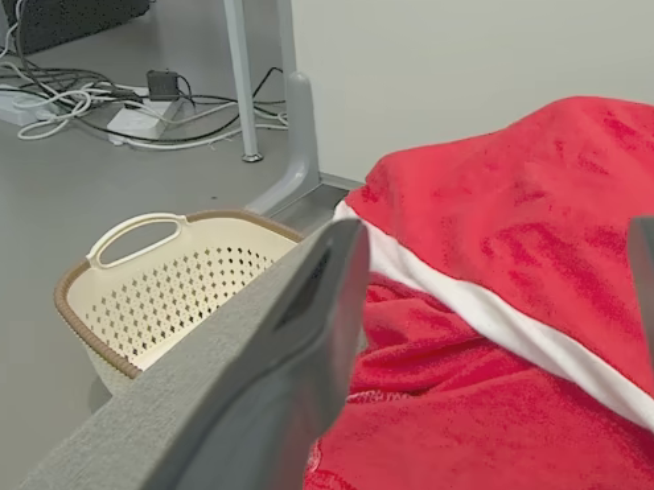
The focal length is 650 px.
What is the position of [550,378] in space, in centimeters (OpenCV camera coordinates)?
(7.6, 4.7, 21.9)

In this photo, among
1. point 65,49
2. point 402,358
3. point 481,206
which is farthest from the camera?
point 65,49

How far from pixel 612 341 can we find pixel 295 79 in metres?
0.858

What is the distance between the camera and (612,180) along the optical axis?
257 millimetres

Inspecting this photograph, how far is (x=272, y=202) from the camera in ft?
3.482

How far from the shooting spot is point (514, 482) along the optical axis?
209 mm

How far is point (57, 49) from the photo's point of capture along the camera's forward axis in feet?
6.298

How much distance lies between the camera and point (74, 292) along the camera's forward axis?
79.7 cm

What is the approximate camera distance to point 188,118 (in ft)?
5.199

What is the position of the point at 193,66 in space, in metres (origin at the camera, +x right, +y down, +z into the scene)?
(-0.339, -0.469, 1.816)

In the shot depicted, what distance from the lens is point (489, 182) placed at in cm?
30.2

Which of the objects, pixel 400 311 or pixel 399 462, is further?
pixel 400 311

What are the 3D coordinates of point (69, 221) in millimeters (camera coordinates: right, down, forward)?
(-422, -45, 1250)

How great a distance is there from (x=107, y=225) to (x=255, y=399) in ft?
3.966

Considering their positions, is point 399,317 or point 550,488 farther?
point 399,317

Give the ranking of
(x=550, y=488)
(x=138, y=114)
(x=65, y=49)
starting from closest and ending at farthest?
(x=550, y=488) → (x=138, y=114) → (x=65, y=49)

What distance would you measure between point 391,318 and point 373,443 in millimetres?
48

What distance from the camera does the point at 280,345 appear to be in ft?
0.275

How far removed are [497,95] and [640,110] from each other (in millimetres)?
554

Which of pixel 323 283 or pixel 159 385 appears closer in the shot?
pixel 323 283

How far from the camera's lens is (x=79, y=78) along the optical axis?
1.755 m

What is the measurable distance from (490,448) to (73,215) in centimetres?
115.8

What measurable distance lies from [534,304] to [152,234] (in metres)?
0.855
